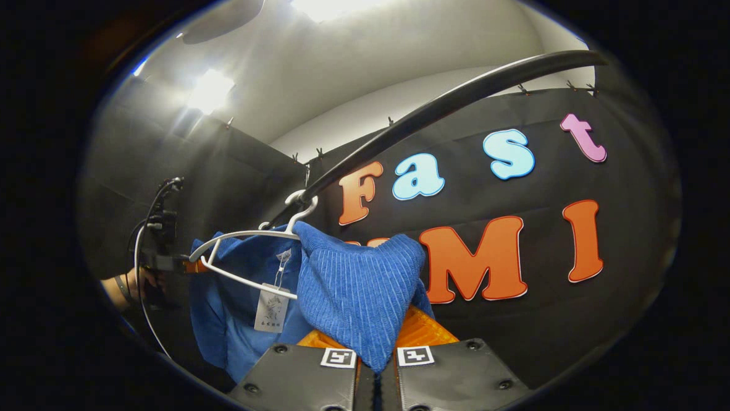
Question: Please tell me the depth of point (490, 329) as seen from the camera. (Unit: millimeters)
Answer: Somewhere near 420 millimeters.

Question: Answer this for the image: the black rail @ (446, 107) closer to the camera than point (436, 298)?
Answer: Yes.

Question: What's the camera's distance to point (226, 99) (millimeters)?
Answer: 1591 millimeters.

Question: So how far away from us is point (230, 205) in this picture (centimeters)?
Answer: Close to 89.0 centimeters.

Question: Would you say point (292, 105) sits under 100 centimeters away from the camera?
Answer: No.

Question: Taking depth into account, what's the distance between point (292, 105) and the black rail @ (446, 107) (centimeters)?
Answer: ~244.4 centimeters

